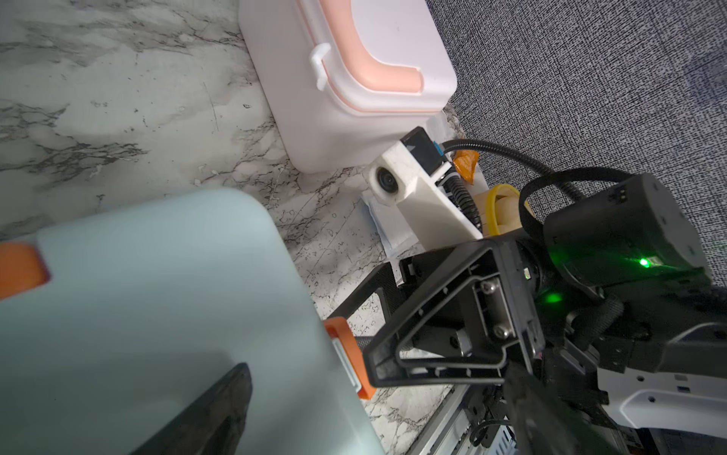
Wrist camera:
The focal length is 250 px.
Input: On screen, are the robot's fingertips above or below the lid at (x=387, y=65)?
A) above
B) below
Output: B
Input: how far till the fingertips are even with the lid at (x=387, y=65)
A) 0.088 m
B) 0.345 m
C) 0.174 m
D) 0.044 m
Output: C
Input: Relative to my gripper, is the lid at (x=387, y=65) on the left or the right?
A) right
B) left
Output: A
